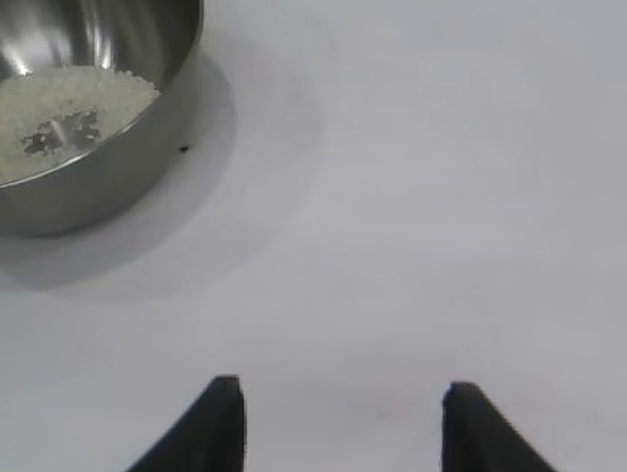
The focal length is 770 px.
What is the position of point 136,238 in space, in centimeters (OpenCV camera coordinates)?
(-7.7, 0.1, 33.9)

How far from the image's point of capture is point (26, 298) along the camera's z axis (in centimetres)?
32.8

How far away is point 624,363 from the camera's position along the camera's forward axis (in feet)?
0.922

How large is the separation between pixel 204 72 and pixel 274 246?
0.117 metres

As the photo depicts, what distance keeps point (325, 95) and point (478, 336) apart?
148mm

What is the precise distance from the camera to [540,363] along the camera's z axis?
0.935 ft

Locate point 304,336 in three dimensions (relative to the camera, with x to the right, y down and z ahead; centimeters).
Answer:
(-0.3, 4.0, 30.3)

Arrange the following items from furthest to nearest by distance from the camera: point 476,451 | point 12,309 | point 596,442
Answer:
1. point 12,309
2. point 596,442
3. point 476,451

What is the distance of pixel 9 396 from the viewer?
30.3 cm

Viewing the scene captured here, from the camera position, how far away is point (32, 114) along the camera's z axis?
0.377 metres

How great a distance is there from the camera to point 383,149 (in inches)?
13.91

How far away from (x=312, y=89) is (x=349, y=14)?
58 mm

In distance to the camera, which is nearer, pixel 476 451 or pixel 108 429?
pixel 476 451

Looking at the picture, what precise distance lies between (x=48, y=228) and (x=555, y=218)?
0.691 ft

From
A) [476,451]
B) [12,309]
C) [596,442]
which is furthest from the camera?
[12,309]

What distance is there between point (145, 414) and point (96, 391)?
0.075 ft

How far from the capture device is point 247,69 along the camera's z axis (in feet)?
1.290

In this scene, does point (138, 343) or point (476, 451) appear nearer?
point (476, 451)

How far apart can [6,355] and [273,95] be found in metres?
0.169

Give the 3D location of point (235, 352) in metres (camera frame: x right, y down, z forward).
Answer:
(-0.030, 0.046, 0.302)

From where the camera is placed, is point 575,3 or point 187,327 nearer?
point 187,327

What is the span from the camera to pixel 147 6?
368 millimetres

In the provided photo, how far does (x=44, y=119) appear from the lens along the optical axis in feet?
1.231
